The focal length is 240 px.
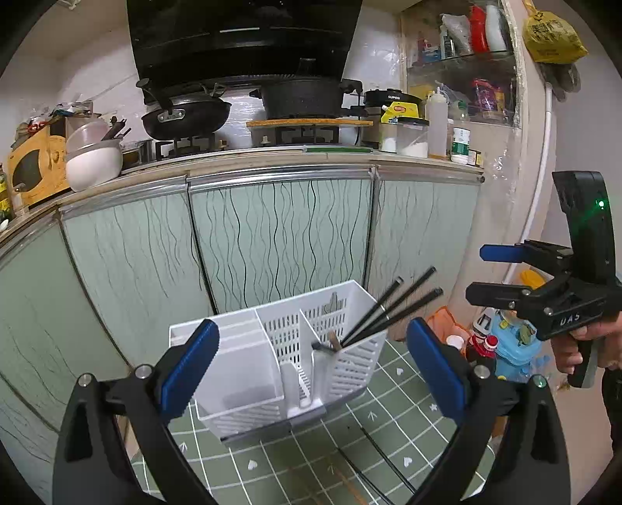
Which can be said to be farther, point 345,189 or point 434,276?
point 434,276

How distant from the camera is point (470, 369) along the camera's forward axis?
0.067 m

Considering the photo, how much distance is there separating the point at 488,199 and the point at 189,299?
0.999m

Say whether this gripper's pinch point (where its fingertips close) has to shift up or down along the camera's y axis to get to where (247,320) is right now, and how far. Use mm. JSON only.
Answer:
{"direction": "down", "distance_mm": 34}

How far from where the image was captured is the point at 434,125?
608mm

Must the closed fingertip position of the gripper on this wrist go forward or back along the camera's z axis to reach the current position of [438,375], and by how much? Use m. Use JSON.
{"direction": "back", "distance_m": 0.055}

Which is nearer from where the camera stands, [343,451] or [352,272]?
[343,451]

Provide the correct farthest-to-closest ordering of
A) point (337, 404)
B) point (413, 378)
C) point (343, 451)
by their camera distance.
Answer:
1. point (413, 378)
2. point (337, 404)
3. point (343, 451)

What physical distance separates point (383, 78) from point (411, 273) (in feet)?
3.196

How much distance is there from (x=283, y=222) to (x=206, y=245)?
20.0 cm

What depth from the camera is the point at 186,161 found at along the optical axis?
51.8 centimetres

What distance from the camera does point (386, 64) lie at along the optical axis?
2.867ft

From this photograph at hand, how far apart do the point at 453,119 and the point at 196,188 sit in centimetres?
84.2

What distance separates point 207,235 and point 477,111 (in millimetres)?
1016

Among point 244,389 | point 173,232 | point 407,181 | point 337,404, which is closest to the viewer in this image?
point 244,389

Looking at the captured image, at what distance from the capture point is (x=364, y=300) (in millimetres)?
296

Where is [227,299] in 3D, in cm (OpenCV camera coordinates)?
(-23.5, 11.6, 63.5)

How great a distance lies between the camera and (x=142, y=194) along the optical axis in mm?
448

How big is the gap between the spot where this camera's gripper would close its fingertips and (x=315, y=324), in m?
0.195

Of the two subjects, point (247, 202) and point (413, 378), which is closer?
point (413, 378)

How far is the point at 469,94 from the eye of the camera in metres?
0.617

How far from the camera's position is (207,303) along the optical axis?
62.5 cm

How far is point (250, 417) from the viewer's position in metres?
0.232

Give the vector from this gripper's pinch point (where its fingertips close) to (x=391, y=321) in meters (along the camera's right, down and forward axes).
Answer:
(0.090, 0.036, 0.122)

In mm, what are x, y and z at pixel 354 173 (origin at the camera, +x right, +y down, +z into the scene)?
(106, -206, 551)

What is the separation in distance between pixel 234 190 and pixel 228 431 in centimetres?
47.0

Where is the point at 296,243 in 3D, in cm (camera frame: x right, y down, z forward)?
(-3.8, -3.7, 60.6)
